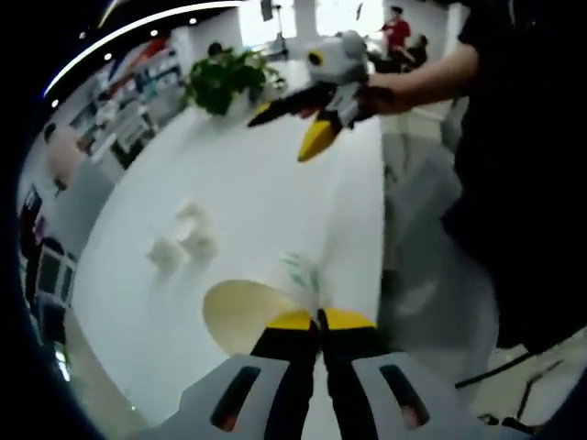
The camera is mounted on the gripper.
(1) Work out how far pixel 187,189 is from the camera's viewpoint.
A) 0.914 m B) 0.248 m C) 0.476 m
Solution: C
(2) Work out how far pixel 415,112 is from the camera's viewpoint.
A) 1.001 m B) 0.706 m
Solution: A
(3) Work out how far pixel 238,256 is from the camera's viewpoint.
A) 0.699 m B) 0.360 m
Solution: B
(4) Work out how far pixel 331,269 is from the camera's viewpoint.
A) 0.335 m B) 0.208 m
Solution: A
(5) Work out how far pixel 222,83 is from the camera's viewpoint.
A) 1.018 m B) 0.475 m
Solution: B
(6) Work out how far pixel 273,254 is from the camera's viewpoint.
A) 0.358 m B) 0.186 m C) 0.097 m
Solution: A
